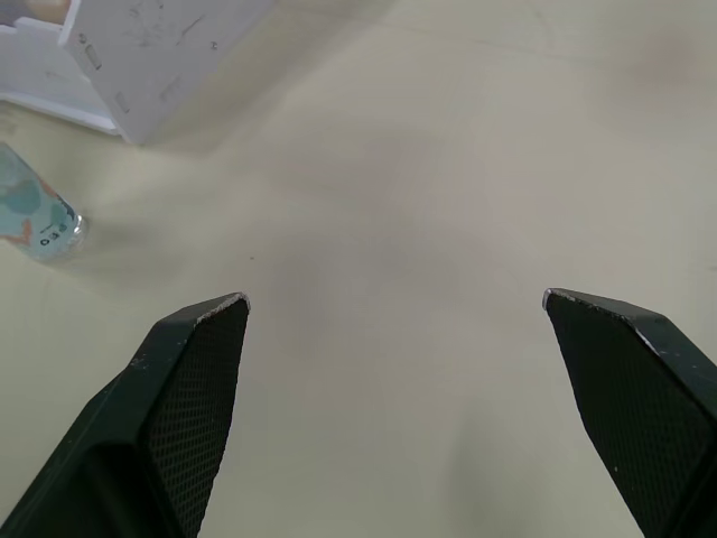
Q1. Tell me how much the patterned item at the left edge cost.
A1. I can't tell its price from the photo.

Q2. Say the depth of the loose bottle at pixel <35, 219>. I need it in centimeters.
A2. The image puts the loose bottle at pixel <35, 219> at a depth of 19.4 cm.

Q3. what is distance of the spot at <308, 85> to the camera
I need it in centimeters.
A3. The spot at <308, 85> lies at roughly 26.4 cm from the camera.

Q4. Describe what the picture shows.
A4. Two dark gripper fingers reach over a mostly bare, pale surface, with a clear-ended item with a blue and orange pattern at the left edge and part of a white box-like structure at the upper left.

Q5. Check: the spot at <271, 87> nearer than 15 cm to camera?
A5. No.

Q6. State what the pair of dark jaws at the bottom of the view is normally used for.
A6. Gripping and holding objects

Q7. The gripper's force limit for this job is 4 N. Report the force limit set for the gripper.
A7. The gripper's force limit is 4 N.

